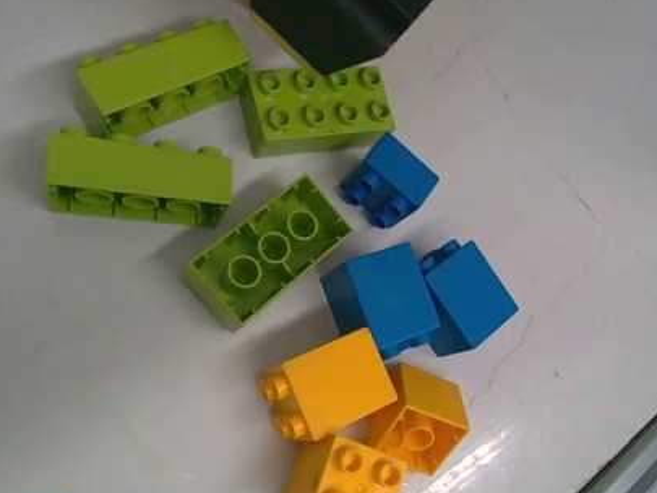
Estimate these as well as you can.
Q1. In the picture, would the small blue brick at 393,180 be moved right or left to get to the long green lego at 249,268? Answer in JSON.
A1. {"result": "left"}

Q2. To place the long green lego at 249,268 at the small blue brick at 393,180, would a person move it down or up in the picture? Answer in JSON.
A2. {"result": "up"}

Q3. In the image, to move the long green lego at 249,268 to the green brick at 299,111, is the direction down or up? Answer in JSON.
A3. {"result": "up"}

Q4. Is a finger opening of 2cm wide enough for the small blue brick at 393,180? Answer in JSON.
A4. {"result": false}

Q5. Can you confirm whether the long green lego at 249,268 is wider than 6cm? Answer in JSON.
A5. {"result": false}

